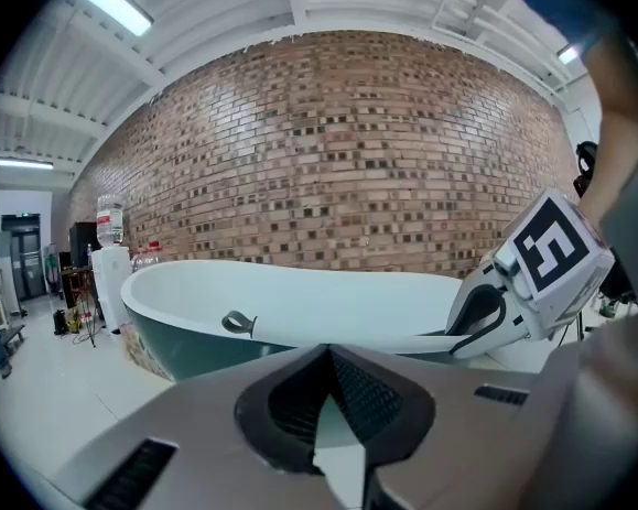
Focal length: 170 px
**Question:** Find the distance between the spot at pixel <194, 153> and the camera.
A. 933 millimeters
B. 1449 millimeters
**Answer:** A

**Question:** distance from camera to the spot at pixel <410, 280>?
A. 260 millimeters
B. 443 millimeters
C. 756 millimeters
**Answer:** C

**Question:** The spot at pixel <203, 255> — depth?
A. 1681 millimeters
B. 1009 millimeters
C. 605 millimeters
**Answer:** B

